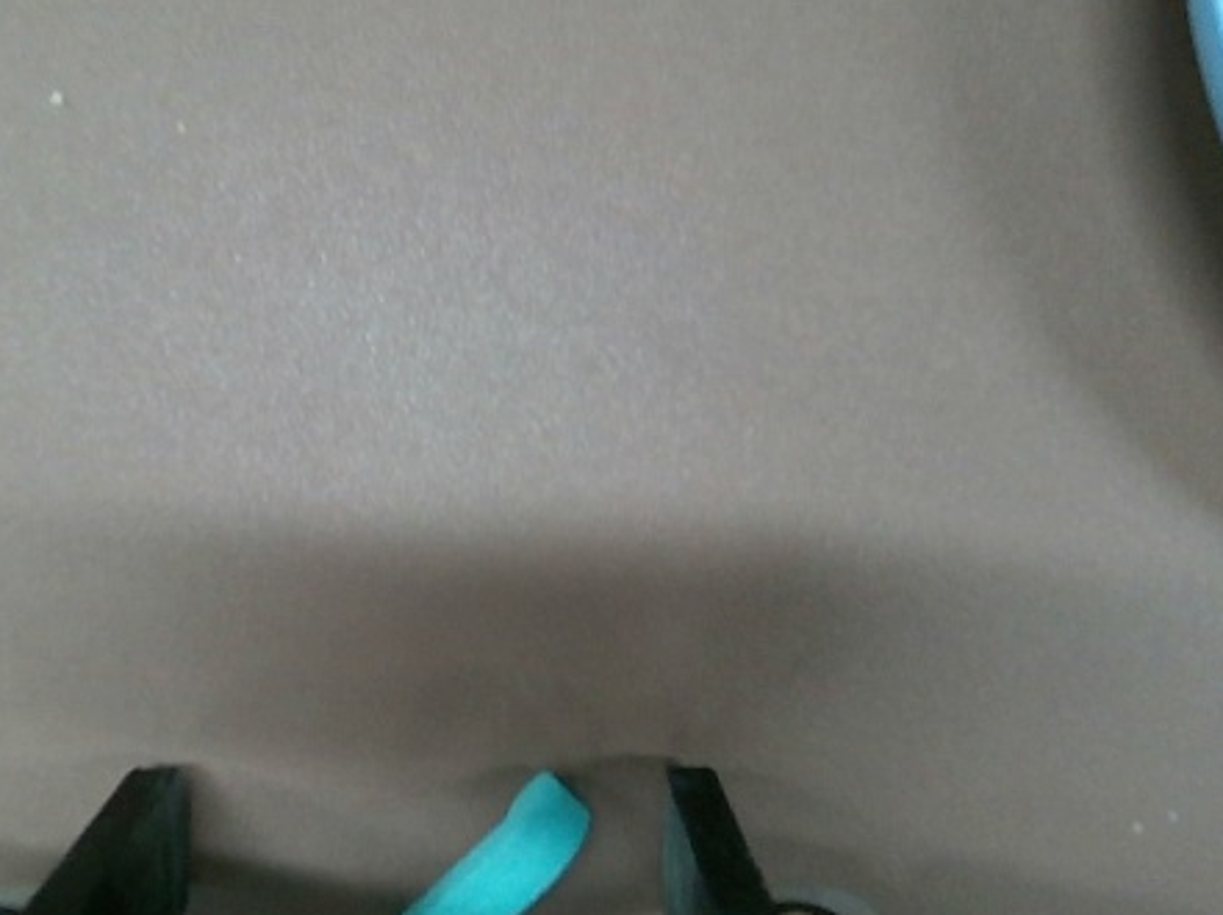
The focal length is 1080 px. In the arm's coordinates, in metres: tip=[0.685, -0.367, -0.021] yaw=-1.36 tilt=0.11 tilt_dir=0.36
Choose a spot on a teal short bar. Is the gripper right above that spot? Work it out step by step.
Teal short bar: at (489, 874)
Where the gripper would land: (420, 809)
Error right in the picture: about 0.011 m
Error up in the picture: about -0.001 m
Picture right, in the arm's axes = (cos(yaw), sin(yaw)) = (cos(-1.36), sin(-1.36)) = (0.209, -0.978)
Picture up, in the arm's axes = (-sin(yaw), cos(yaw)) = (0.978, 0.209)
Move = error right * picture right + error up * picture up = 0.011 * (0.209, -0.978) + (-0.001) * (0.978, 0.209) = (0.001, -0.011) m
Goal = tip + move = (0.685, -0.367) + (0.001, -0.011) = (0.686, -0.378) m
Length of the move = sqrt(0.001^2 + (-0.011)^2) = 0.011 m
Lined up (within 0.02 m)? 0.011 < 0.02, so yes
